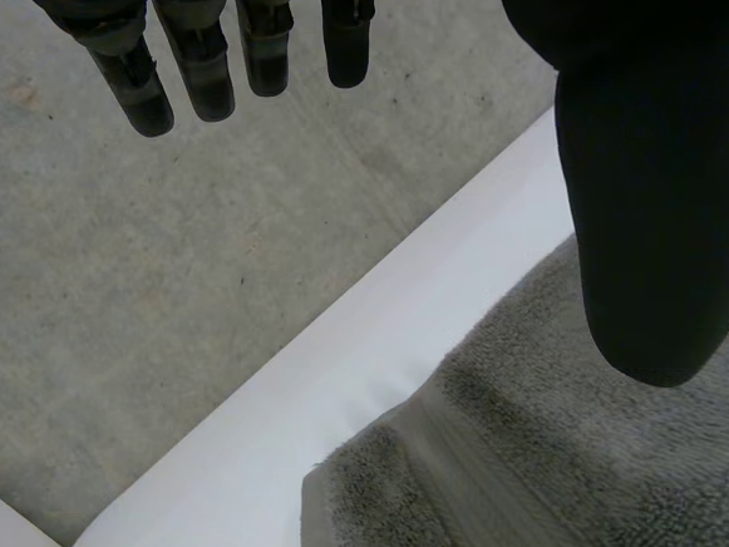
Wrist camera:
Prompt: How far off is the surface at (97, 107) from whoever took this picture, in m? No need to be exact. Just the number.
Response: 0.55

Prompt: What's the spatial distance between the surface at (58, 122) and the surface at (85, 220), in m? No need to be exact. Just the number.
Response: 0.11

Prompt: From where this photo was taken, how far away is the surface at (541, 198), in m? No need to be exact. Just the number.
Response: 0.50

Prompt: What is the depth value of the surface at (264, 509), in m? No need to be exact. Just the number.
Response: 0.36

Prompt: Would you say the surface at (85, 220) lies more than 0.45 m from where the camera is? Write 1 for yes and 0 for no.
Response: 1

